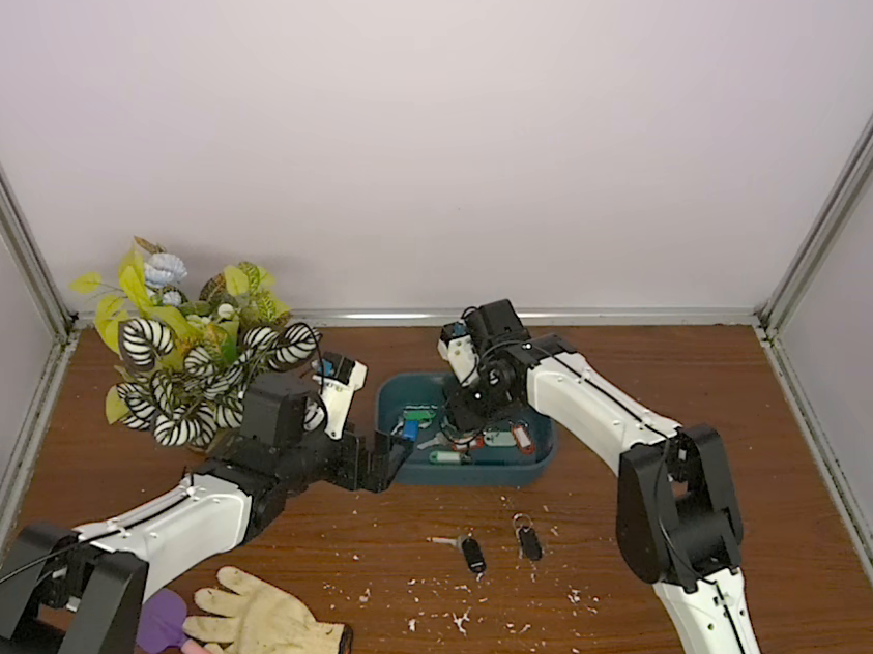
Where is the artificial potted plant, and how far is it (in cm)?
(198, 362), 87.5 cm
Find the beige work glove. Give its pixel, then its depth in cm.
(246, 625), 90.0 cm
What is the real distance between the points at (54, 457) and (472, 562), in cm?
62.9
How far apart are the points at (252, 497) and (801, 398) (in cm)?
95.2
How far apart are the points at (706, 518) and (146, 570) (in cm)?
47.6
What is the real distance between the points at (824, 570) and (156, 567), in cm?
84.7
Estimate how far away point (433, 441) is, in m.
1.078
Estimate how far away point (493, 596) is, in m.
0.937
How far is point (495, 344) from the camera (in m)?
0.894
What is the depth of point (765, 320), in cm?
125.8
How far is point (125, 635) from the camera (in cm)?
49.7
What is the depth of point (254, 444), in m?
0.739
